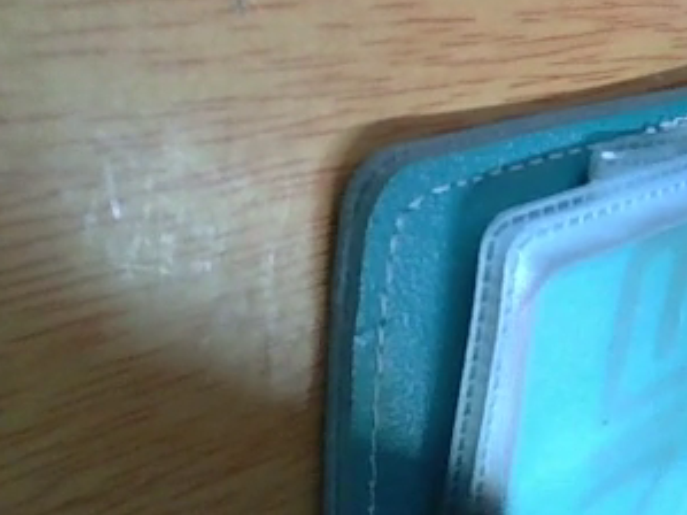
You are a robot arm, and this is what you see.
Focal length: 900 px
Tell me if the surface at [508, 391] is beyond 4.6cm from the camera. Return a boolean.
true
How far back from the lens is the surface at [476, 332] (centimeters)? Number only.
8.2
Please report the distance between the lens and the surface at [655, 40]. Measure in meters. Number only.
0.093
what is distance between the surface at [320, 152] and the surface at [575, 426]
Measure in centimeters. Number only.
4.4
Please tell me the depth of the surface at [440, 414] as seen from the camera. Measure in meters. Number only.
0.086
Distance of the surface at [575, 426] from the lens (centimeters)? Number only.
9.5
